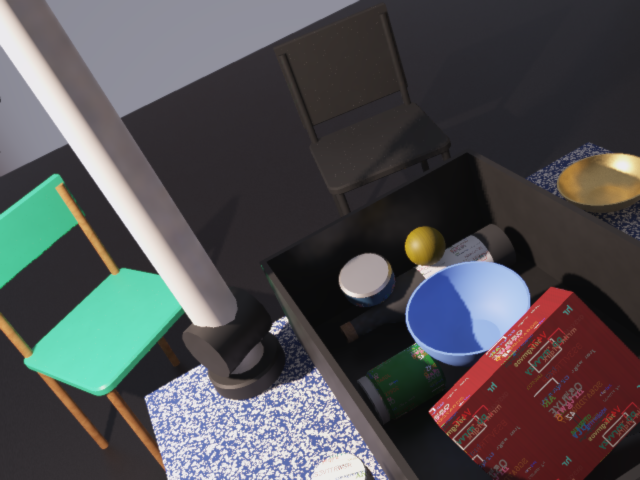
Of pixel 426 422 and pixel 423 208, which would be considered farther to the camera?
pixel 423 208

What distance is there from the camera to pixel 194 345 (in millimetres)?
1029

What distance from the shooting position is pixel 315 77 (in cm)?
238.0

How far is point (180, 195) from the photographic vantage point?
360.3 cm

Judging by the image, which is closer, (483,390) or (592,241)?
(483,390)

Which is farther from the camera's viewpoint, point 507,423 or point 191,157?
point 191,157

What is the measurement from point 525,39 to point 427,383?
10.803ft

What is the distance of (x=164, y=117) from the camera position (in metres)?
4.694

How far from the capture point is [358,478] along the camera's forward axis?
0.759 metres

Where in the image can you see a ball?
(425, 246)

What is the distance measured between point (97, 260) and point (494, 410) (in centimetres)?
293.1

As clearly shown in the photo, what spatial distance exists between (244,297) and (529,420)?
48.8 centimetres

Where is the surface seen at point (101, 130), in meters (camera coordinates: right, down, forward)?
(-0.282, -0.141, 0.850)

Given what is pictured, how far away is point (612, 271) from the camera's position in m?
0.876

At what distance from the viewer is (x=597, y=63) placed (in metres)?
3.230

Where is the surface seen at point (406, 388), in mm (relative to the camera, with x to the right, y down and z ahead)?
(116, 200, 884)

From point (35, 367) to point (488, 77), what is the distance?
2643mm

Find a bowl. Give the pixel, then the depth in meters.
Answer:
(466,310), 0.964 meters

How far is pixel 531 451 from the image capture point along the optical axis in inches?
27.91
